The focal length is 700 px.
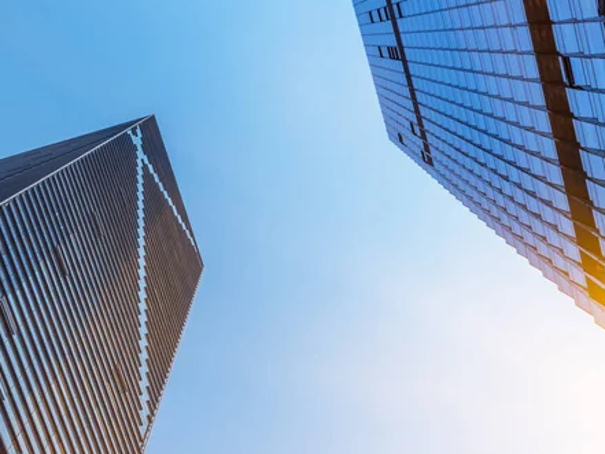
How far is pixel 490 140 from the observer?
50.9 metres

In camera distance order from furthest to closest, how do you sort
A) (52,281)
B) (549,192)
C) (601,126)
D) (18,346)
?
1. (52,281)
2. (18,346)
3. (549,192)
4. (601,126)

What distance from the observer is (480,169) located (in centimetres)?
5701

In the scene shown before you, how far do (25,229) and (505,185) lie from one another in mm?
48386

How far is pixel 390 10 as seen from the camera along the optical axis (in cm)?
6879

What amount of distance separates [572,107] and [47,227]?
60.6 meters

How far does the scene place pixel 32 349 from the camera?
65.3 m

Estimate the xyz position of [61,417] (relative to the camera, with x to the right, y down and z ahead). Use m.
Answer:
(-23.39, 18.47, 67.78)

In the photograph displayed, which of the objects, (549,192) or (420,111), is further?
(420,111)

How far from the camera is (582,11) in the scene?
29.3 meters

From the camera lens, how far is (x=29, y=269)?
2740 inches

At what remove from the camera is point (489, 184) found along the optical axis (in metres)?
56.2

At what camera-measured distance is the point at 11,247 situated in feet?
223

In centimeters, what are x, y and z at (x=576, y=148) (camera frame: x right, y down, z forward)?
(1389, -396, 3551)

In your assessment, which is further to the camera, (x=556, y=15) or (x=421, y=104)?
(x=421, y=104)

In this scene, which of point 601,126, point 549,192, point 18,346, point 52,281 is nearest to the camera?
point 601,126

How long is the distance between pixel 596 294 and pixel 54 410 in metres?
49.8

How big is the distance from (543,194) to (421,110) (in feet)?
101

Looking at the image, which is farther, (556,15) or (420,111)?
(420,111)

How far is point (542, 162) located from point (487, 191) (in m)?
16.6

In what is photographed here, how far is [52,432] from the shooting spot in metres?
65.2

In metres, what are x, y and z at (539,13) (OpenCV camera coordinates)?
(11.51, -10.38, 33.95)

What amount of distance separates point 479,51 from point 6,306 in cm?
4570
